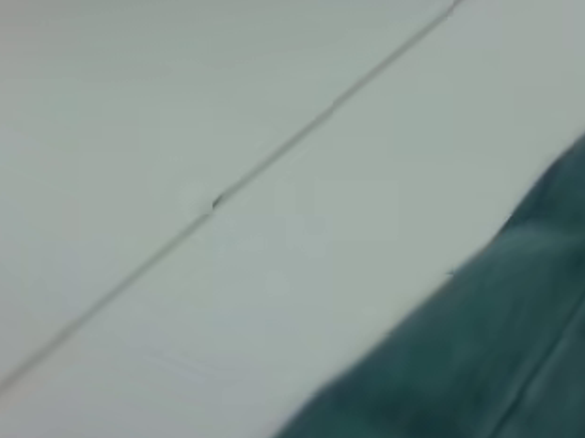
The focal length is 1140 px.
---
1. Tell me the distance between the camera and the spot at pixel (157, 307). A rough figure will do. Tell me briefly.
Roughly 480 millimeters from the viewpoint.
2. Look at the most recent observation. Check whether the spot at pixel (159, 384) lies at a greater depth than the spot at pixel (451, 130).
No
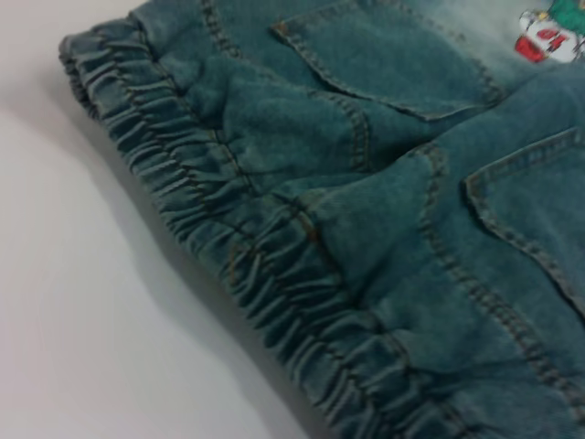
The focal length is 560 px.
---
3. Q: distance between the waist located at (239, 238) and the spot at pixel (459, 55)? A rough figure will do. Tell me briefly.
Close to 233 millimeters.
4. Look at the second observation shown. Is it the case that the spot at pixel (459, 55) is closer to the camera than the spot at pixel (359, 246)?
No
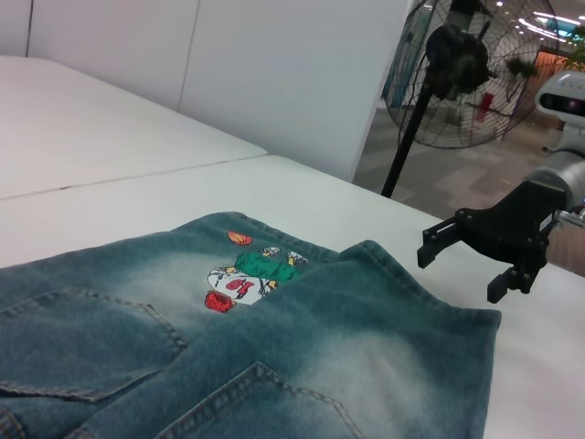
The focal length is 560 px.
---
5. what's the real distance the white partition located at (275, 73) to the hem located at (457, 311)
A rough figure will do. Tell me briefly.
630 millimeters or so.
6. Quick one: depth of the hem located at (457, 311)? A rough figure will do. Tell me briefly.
Depth: 551 millimeters.
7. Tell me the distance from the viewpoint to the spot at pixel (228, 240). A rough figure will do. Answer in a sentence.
It's about 578 millimeters away.
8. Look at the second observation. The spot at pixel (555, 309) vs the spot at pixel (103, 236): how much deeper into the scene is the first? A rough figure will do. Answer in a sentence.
My estimate is 34 millimeters.
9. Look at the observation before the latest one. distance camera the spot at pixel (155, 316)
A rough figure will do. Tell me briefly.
Somewhere near 203 millimeters.
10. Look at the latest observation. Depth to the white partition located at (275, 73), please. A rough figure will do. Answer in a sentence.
I'd say 1030 millimeters.
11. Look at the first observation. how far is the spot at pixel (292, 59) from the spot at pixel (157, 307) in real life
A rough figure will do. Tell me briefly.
Best guess: 231 millimeters.
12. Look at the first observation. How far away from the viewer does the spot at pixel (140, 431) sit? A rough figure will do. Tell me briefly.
About 420 millimeters from the camera.
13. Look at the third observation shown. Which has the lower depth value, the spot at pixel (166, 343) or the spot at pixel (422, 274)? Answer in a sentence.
The closer one is the spot at pixel (166, 343).
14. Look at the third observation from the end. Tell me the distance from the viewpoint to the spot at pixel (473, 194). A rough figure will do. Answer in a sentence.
The camera is 531 millimeters from the spot at pixel (473, 194).
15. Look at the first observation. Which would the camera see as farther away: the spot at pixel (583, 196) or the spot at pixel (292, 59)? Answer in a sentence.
I'd go with the spot at pixel (292, 59).
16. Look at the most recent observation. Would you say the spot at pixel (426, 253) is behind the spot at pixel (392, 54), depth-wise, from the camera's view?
No
